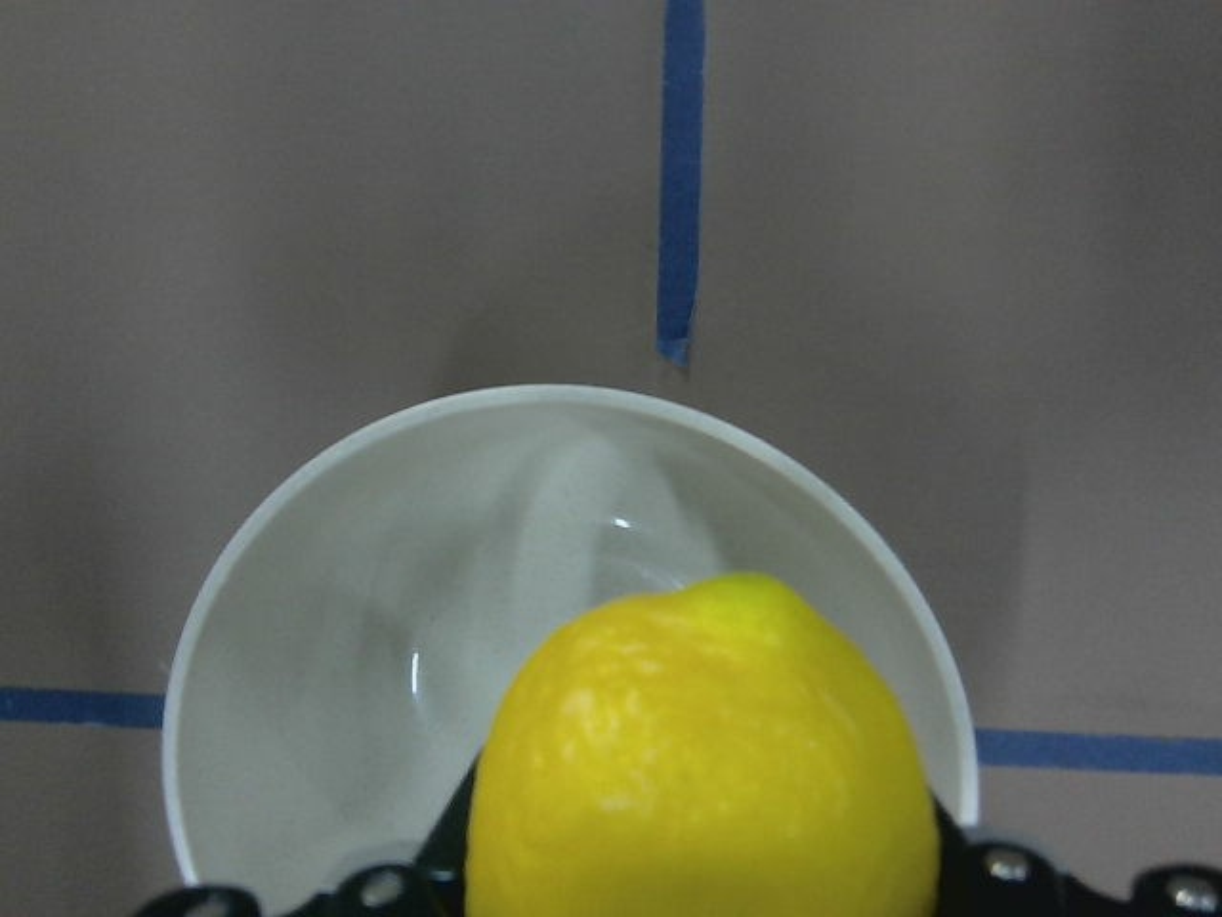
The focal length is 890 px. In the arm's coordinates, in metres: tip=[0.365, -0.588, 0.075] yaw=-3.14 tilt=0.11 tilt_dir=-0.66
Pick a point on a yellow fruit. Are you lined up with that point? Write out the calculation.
Yellow fruit: pixel (707, 763)
Where the gripper would land: (686, 667)
Offset right in the image ≈ 0.005 m
Offset up in the image ≈ 0.020 m (as if seen from straight overhead; perspective puts the point's pixel below the landing spot)
Image right, in the arm's axes = (cos(yaw), sin(yaw)) = (cos(-3.14), sin(-3.14)) = (-1.000, -0.002)
Image up, in the arm's axes = (-sin(yaw), cos(yaw)) = (0.002, -1.000)
Move = offset right * image right + offset up * image up = 0.005 * (-1.000, -0.002) + 0.020 * (0.002, -1.000) = (-0.005, -0.020) m
Goal = tip + move = (0.365, -0.588) + (-0.005, -0.020) = (0.360, -0.608) m
Length of the move = sqrt((-0.005)^2 + (-0.020)^2) = 0.021 m
Lined up (within 0.02 m)? 0.021 >= 0.02, so no
